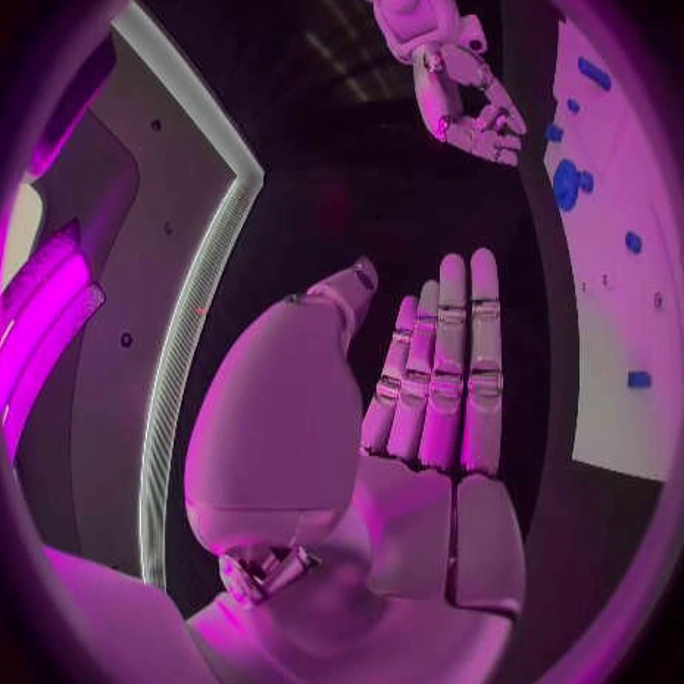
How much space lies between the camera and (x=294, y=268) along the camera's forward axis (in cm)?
88.5

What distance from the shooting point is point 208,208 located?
1049 mm

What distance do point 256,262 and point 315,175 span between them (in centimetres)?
55.0

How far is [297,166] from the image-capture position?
115.4 cm

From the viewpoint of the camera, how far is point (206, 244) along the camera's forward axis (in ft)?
3.436

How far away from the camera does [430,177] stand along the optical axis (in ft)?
2.317

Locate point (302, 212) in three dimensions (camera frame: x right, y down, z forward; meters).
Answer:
(-0.219, -0.565, 0.980)

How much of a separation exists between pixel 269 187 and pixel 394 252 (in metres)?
1.112

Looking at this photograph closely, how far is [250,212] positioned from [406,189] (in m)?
1.094

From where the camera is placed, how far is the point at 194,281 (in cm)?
100.5

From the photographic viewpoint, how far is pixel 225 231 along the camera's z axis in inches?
45.02

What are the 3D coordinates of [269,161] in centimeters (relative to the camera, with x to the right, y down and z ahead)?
(-59.0, -116.8, 128.1)

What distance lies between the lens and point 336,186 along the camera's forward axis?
0.928 metres

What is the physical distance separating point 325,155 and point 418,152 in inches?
23.65

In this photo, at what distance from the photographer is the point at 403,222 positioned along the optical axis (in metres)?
0.716

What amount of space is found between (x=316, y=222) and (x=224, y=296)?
65.8cm

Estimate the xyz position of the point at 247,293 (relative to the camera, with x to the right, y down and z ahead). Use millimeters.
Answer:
(-503, -206, 975)

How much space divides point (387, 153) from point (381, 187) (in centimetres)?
22.7
